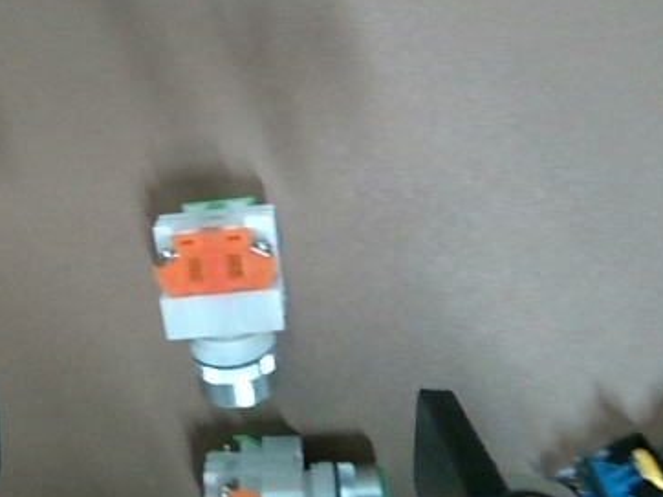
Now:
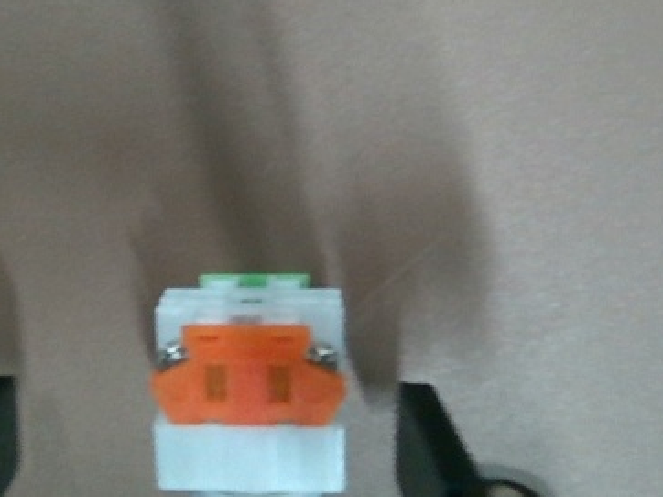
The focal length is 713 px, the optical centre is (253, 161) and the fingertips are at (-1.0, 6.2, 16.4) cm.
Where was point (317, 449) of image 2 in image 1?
[264, 304]
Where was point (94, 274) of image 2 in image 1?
[108, 193]
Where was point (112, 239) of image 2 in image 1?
[117, 176]
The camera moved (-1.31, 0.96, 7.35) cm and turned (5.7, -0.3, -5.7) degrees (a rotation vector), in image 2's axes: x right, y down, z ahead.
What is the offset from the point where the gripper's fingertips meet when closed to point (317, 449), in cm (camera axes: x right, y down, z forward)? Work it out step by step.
Match in image 1: (264, 304)
Lens distortion: small
Corrected for the turn = (264, 304) rotated by (-5.7, 0.3, 5.7) degrees = (250, 380)
Shift in y = 380 - 449 = -69 px
Pixels from centre = 380 - 161 = 219 px
Depth = (focal length × move down - pixels from centre × move ahead) / shift = (713 × 0.96 - 219 × 7.35) / (-69) = (684.48 - 1609.65) / (-69) = -925.17 / (-69) = 13.4 cm
Right of the camera = (x - centre x) × depth / focal length = (317 - 253) × 13.4 / 713 = 1.2 cm
Down from the camera = (y - centre y) × depth / focal length = (449 - 161) × 13.4 / 713 = 5.4 cm
From the fingertips = (right, down, depth) - fingertips = (1.2, 5.4, 13.4) - (-1.0, 6.2, 16.4) = (2.2, -0.8, -3.0) cm
Would closing now pinch that exact spot? maybe
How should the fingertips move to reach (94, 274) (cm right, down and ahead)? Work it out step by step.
Match in image 1: (108, 193)
Lens distortion: too large to triangulate
Depth ≈ 15.9 cm
Right of the camera = (x - centre x) × depth / focal length = (94 - 253) × 15.9 / 713 = -3.5 cm
Down from the camera = (y - centre y) × depth / focal length = (274 - 161) × 15.9 / 713 = 2.5 cm
From the fingertips = (right, down, depth) - fingertips = (-3.5, 2.5, 15.9) - (-1.0, 6.2, 16.4) = (-2.5, -3.7, -0.5) cm
Would closing now pinch that exact spot? no
